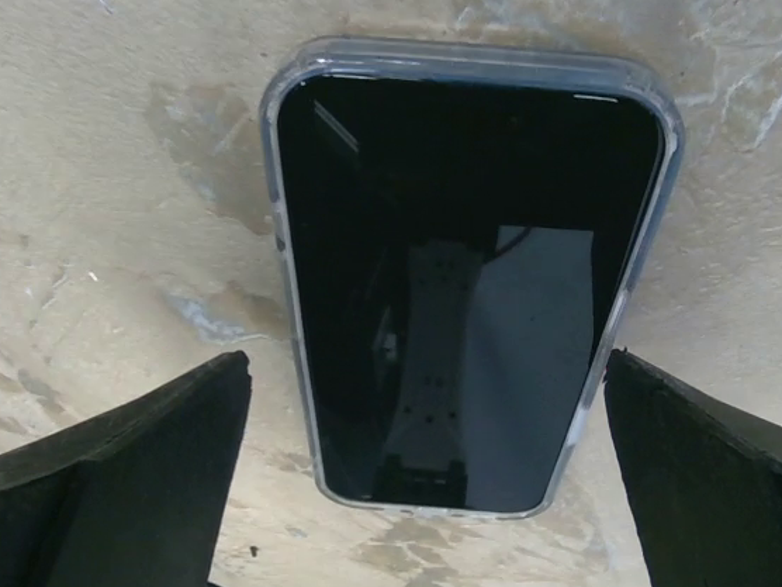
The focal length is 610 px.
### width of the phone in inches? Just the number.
3.1

